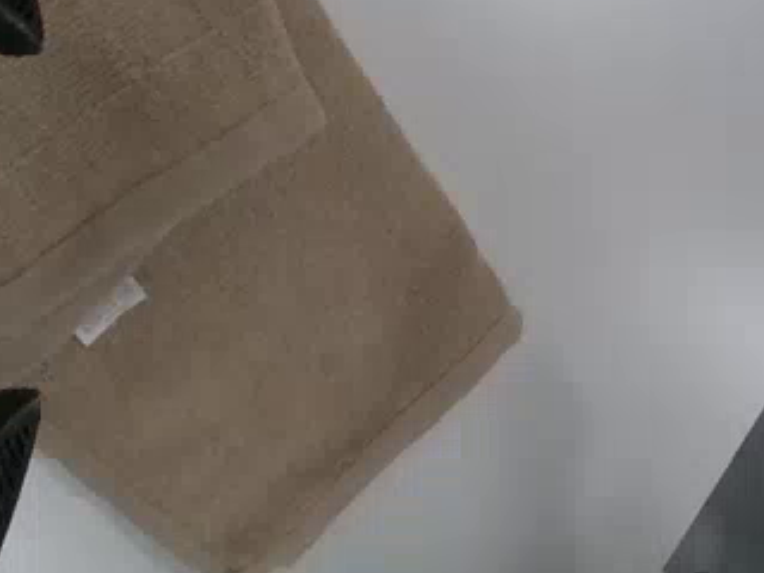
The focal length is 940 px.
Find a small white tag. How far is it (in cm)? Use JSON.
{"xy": [127, 294], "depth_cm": 31.4}
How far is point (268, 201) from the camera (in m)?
0.335
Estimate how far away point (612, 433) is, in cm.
51.9
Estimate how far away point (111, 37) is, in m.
0.272
